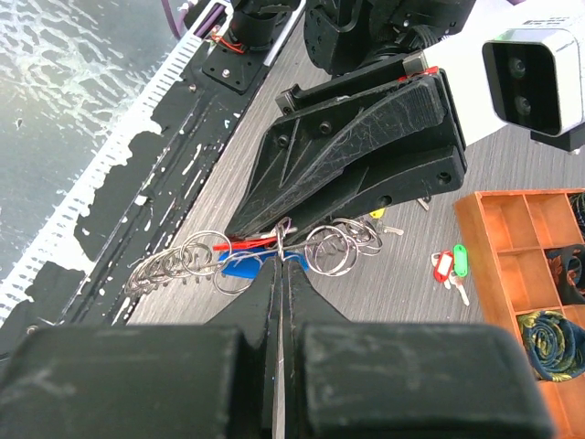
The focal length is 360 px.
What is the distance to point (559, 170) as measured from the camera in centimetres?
64.0

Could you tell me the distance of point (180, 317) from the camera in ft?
1.334

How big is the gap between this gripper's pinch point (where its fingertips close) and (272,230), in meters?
0.042

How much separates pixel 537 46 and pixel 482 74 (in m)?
0.034

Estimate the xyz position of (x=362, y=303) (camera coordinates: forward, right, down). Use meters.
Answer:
(0.468, 0.097, 0.104)

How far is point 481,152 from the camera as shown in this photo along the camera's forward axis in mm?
604

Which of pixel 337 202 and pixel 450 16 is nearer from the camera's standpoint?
pixel 337 202

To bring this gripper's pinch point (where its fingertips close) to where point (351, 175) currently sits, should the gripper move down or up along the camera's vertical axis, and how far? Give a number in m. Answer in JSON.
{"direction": "up", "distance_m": 0.045}

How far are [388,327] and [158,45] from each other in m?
0.571

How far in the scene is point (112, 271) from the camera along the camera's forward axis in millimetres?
402

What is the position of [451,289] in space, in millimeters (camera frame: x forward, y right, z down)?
(508, 232, 94)

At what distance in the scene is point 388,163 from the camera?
7.66 inches

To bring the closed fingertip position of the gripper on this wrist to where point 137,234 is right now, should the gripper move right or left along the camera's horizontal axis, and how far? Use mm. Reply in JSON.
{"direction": "left", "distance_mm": 174}

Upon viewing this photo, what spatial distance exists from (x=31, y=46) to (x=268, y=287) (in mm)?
534

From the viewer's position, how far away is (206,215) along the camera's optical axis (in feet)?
1.477

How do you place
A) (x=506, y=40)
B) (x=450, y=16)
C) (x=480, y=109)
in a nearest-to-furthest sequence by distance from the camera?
(x=506, y=40)
(x=480, y=109)
(x=450, y=16)

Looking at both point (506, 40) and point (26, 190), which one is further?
point (26, 190)

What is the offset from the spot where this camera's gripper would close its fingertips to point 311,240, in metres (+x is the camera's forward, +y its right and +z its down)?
(0.040, 0.015, -0.009)

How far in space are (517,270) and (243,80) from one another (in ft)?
1.636

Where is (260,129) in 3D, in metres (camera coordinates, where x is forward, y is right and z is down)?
(0.508, -0.039, -0.133)

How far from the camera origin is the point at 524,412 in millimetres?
30

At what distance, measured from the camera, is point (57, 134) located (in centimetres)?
43.0

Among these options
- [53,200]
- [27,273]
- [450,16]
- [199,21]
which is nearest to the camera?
[450,16]

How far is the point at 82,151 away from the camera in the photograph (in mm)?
432

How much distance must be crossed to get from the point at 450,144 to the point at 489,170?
1.598 ft

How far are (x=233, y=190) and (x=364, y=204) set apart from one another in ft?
0.979

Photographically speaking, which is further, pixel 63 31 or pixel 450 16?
pixel 63 31
